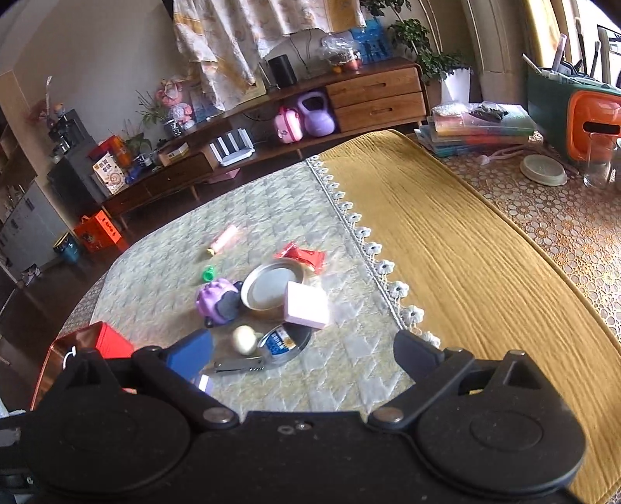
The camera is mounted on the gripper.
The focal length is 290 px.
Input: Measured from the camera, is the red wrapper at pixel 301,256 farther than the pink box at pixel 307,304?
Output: Yep.
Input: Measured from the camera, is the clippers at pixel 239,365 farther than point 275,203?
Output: Nope.
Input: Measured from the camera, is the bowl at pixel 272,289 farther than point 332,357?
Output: Yep.
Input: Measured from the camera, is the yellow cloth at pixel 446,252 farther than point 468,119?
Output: Nope.
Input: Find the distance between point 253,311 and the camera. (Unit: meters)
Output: About 0.299 m.
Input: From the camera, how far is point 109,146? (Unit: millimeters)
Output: About 1830 mm.
